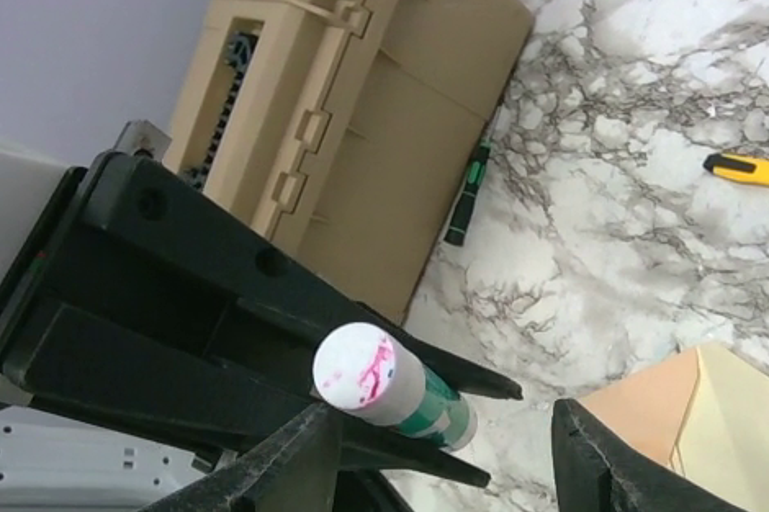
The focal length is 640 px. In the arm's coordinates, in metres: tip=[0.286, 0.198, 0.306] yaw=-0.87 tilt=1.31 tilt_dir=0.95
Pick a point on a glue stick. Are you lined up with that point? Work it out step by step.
Glue stick: pixel (368, 375)
Spot straight below the gripper: (444, 410)
Offset right in the image: about -0.001 m
Offset up in the image: about 0.005 m
Image right, in the arm's axes = (cos(yaw), sin(yaw)) = (cos(-0.87), sin(-0.87)) = (0.645, -0.764)
Image up, in the arm's axes = (-sin(yaw), cos(yaw)) = (0.764, 0.645)
Move = offset right * image right + offset up * image up = -0.001 * (0.645, -0.764) + 0.005 * (0.764, 0.645) = (0.003, 0.004) m
Target = tip + move = (0.286, 0.198) + (0.003, 0.004) = (0.289, 0.202) m
Length of the move = sqrt(0.003^2 + 0.004^2) = 0.005 m
Lined up (within 0.02 m)? 0.005 < 0.02, so yes
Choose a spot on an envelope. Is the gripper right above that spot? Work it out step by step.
Envelope: pixel (702, 413)
Spot straight below the gripper: (444, 410)
Offset right in the image: about -0.067 m, after correcting for the viewing angle (in raw pixels, the point is right of the landing spot)
Offset up in the image: about 0.051 m
Image right, in the arm's axes = (cos(yaw), sin(yaw)) = (cos(-0.87), sin(-0.87)) = (0.645, -0.764)
Image up, in the arm's axes = (-sin(yaw), cos(yaw)) = (0.764, 0.645)
Move = offset right * image right + offset up * image up = -0.067 * (0.645, -0.764) + 0.051 * (0.764, 0.645) = (-0.004, 0.084) m
Target = tip + move = (0.286, 0.198) + (-0.004, 0.084) = (0.282, 0.282) m
Length of the move = sqrt((-0.004)^2 + 0.084^2) = 0.084 m
Lined up (within 0.02 m)? 0.084 >= 0.02, so no
